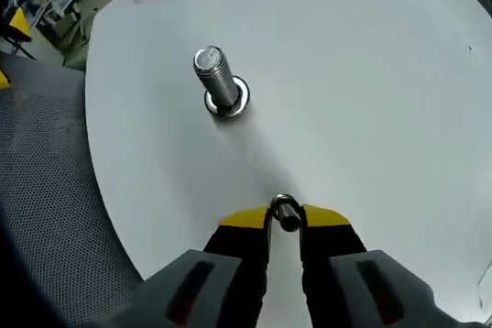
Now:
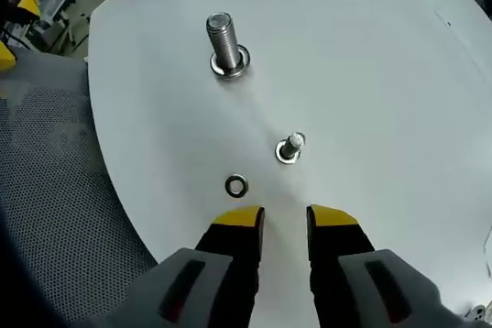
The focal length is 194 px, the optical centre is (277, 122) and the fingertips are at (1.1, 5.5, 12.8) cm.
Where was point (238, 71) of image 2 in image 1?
[236, 110]
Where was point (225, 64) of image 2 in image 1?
[221, 103]
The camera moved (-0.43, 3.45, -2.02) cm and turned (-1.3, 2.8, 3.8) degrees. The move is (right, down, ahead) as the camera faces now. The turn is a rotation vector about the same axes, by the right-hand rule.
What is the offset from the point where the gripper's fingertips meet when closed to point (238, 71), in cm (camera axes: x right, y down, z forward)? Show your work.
In image 1: (236, 110)
Lens distortion: small
Without the rotation = (236, 110) rotated by (1.3, -2.8, -3.8) degrees = (225, 109)
Disparity in y = 109 - 71 = 38 px
Pixels from centre = 109 - 122 = -13 px
Depth = (focal length · move down - pixels from centre · move ahead) / disparity = (194 · 3.45 - (-13) · (-2.02)) / 38 = (669.3 - 26.26) / 38 = 643.04 / 38 = 16.9 cm
Right of the camera ≈ -3.5 cm
Down from the camera ≈ -4.6 cm
From the fingertips = (right, down, depth) - fingertips = (-3.5, -4.6, 16.9) - (1.1, 5.5, 12.8) = (-4.6, -10.1, 4.1) cm
Between the fingers? no
